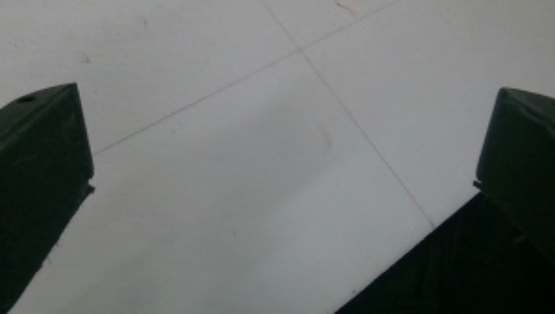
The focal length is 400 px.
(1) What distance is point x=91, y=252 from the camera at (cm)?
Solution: The z-distance from the camera to point x=91, y=252 is 15.0 cm.
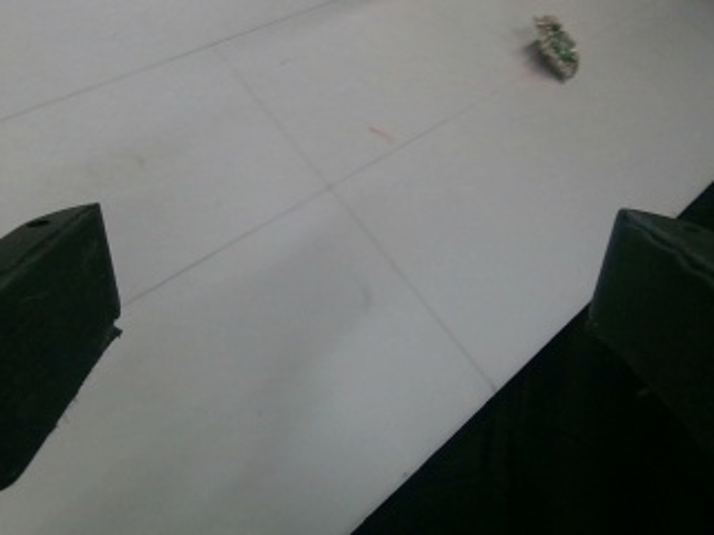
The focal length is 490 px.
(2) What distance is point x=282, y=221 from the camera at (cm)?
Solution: The z-distance from the camera to point x=282, y=221 is 19.6 cm.
